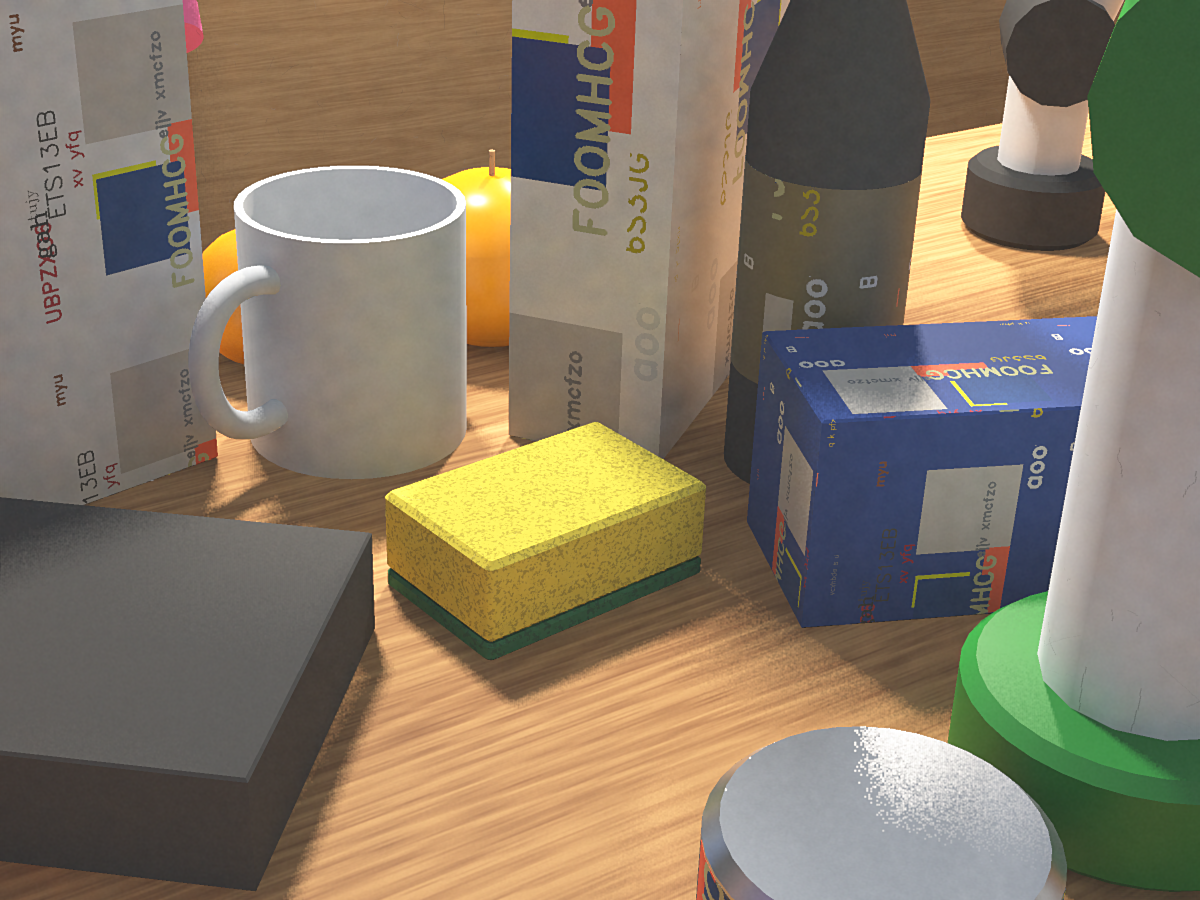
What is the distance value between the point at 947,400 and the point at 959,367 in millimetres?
26

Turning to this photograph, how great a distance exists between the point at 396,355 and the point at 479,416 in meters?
0.072

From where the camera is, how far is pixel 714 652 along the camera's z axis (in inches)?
20.89

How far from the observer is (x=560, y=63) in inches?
22.93

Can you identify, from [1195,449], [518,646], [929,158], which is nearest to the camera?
[1195,449]

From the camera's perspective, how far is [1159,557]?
1.374 feet

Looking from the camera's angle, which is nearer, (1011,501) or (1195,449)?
(1195,449)

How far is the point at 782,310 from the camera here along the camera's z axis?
1.938 ft

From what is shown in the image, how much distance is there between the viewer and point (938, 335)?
22.40 inches

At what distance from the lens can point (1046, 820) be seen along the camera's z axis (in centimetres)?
41.3

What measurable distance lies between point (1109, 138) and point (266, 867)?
266mm

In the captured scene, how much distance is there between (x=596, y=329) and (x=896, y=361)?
120mm

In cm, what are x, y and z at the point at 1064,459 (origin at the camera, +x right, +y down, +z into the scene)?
(14.2, 0.3, 53.2)

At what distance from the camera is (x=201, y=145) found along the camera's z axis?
1.062 metres

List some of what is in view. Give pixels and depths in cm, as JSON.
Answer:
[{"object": "mug", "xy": [343, 322], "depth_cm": 59.3}, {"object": "sponge", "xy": [543, 537], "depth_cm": 52.1}]

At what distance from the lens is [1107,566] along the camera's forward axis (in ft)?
1.408

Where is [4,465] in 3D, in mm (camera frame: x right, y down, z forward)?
(-195, 5, 569)

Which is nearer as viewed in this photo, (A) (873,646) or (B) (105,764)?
(B) (105,764)
